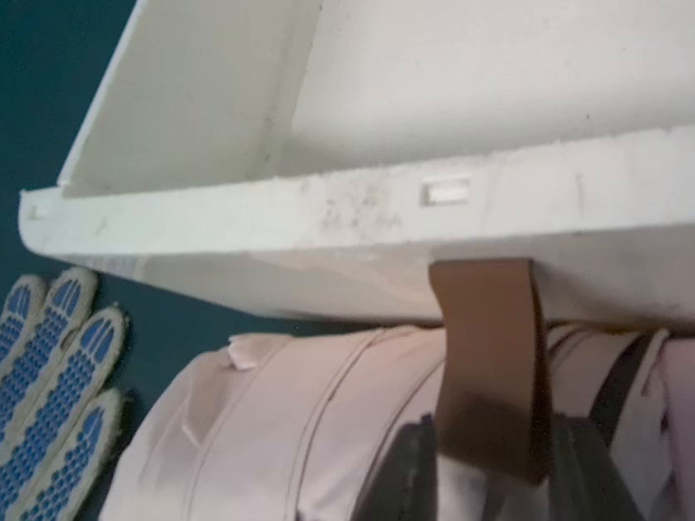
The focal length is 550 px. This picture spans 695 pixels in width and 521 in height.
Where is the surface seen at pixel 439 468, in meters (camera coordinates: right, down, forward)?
(0.017, 0.033, 0.101)

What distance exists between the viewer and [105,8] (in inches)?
15.40

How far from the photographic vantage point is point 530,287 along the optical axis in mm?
88

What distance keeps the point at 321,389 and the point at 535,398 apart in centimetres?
5.9

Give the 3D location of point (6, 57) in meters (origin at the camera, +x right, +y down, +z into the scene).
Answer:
(-0.245, -0.144, 0.456)

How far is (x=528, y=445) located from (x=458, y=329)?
20mm

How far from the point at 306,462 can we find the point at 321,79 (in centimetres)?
12.2

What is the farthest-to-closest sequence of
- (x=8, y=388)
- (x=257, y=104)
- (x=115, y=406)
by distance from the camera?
(x=8, y=388)
(x=115, y=406)
(x=257, y=104)

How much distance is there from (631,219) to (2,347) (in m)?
0.304

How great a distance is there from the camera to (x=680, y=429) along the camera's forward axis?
0.326 feet

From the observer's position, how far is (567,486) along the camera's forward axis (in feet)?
0.258

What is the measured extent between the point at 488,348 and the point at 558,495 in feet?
0.072

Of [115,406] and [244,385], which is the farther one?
[115,406]

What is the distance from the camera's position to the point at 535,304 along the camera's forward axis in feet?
0.292

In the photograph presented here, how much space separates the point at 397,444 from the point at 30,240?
112mm

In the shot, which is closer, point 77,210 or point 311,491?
point 311,491

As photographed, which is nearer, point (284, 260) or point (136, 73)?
point (284, 260)

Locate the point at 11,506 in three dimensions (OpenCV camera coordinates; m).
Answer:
(-0.117, 0.079, 0.254)

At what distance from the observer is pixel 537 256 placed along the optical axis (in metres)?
0.086

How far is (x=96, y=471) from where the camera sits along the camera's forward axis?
0.767ft

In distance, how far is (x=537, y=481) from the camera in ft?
0.291

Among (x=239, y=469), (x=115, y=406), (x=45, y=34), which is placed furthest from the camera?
(x=45, y=34)

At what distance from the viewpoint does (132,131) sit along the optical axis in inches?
6.67
